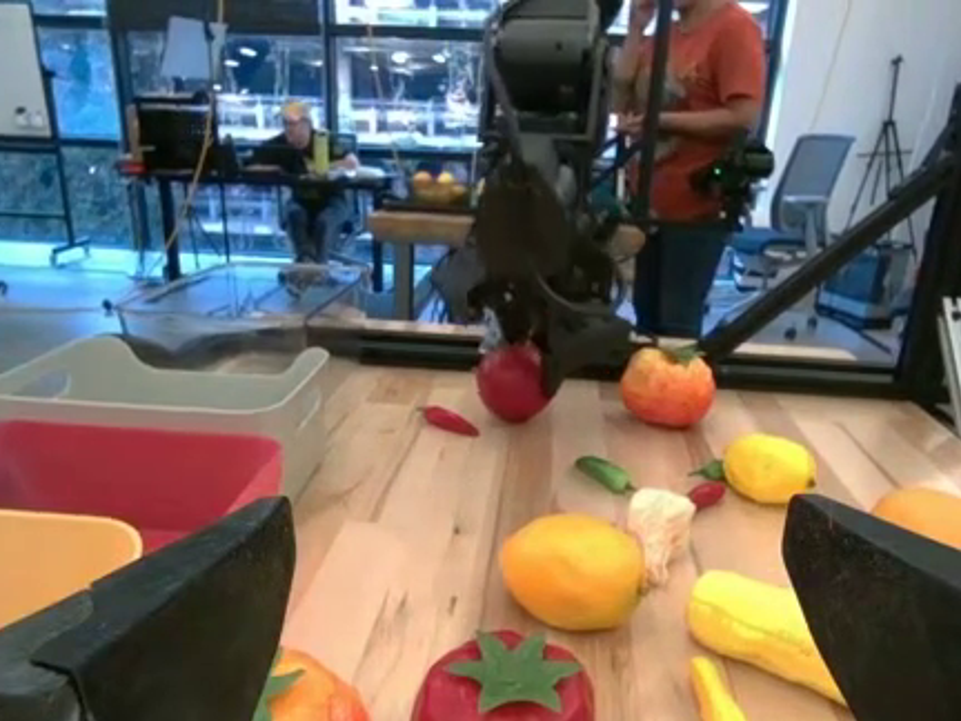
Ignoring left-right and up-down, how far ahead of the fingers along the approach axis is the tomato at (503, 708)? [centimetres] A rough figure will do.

9 centimetres

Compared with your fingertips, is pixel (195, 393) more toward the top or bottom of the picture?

top

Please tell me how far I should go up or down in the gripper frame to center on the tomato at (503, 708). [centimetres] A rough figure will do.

12 centimetres down

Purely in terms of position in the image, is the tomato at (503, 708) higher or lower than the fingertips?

lower

